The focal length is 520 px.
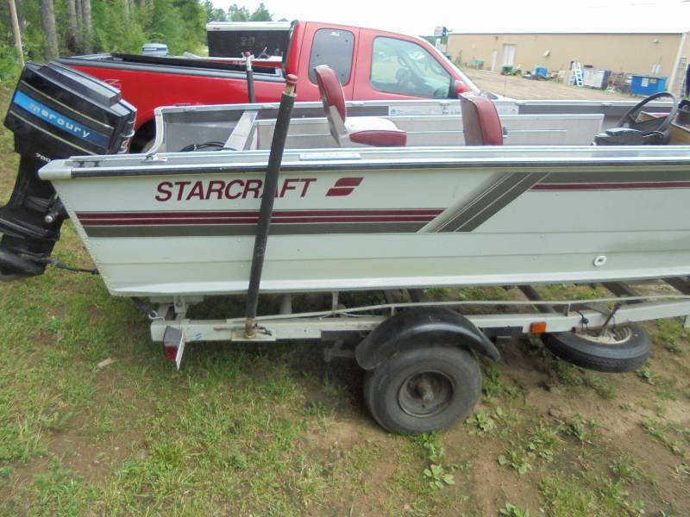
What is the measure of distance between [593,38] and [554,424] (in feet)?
115

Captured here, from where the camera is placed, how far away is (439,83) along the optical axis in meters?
5.36

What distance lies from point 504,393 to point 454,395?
0.57 m

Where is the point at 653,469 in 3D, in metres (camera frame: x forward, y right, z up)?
(2.65, 1.58, -1.08)

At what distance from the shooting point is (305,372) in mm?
3174

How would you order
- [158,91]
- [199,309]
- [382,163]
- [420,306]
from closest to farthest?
[382,163], [420,306], [199,309], [158,91]

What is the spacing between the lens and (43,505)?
2258mm

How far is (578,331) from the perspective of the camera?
9.51 ft

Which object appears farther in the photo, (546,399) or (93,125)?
(546,399)

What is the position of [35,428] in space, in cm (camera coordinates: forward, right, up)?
(261, -156, -86)

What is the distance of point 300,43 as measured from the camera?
527 cm

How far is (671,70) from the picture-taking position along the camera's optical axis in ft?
88.2

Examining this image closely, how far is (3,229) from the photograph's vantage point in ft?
9.03

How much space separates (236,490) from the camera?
241 cm

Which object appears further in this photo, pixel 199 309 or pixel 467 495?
pixel 199 309

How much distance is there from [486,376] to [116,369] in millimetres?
2238

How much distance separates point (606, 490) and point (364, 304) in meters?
1.81

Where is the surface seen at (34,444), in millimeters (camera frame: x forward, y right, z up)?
(2514, -1505, -902)

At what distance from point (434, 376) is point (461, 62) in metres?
47.9

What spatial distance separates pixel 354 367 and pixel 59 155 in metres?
2.03

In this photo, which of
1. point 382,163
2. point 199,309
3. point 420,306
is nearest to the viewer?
point 382,163

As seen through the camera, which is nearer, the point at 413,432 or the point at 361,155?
the point at 361,155

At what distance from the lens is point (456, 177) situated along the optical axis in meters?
2.31
